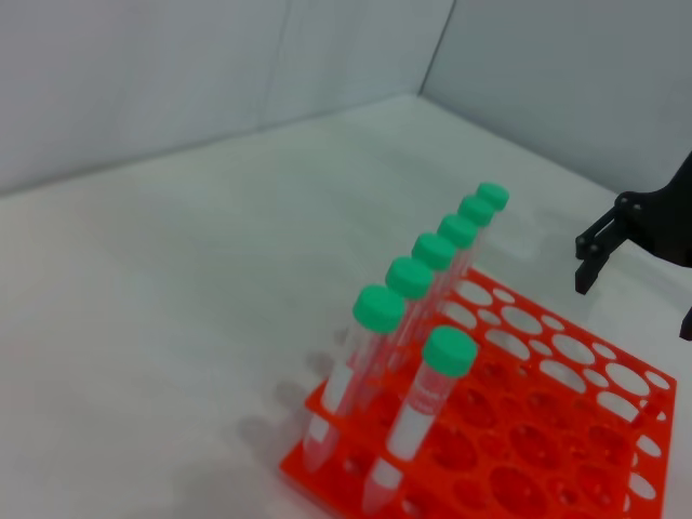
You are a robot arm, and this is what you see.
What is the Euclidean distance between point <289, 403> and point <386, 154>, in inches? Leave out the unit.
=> 16.3
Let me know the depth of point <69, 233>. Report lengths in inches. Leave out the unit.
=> 17.4
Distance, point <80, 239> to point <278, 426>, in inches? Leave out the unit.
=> 7.5
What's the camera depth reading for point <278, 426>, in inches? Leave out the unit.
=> 14.2
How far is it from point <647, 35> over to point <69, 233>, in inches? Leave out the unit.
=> 27.7
